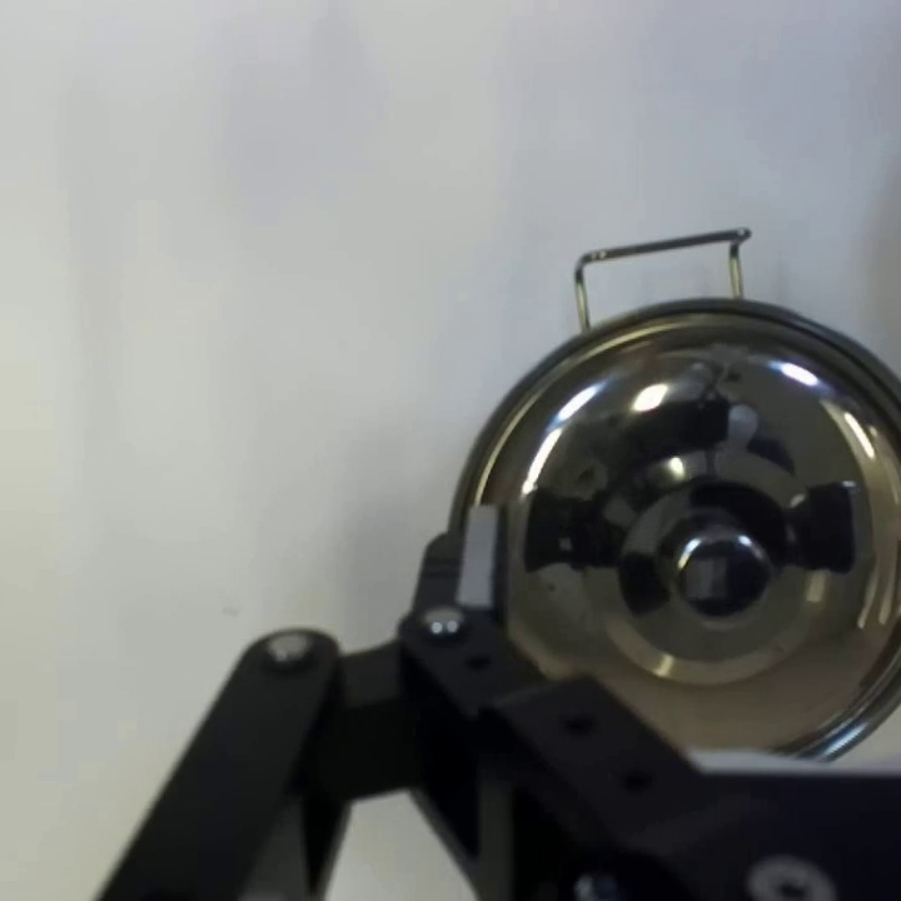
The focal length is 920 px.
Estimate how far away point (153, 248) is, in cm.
20.5
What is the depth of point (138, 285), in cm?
20.6
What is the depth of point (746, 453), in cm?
17.1
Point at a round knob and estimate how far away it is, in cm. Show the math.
Location: (723, 565)
Edges: (687, 538), (752, 603)
Size in pixels = sqrt((752 - 687)**2 + (603 - 538)**2) = 92 px
Physical size ~ 1.7 cm
Depth = focal length * physical size / size in pixels = 920 * 1.7 / 92 = 17.0 cm
